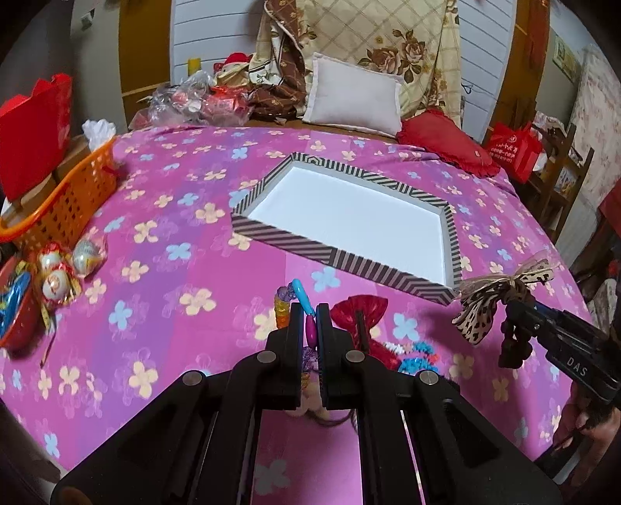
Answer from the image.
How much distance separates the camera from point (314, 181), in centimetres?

~44.6 centimetres

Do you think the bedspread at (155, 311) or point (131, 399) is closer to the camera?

Point (131, 399)

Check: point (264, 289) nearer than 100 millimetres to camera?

No

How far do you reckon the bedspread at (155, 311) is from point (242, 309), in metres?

~0.110 metres

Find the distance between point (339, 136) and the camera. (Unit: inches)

~25.1 inches

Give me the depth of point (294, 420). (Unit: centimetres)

~18.4 centimetres

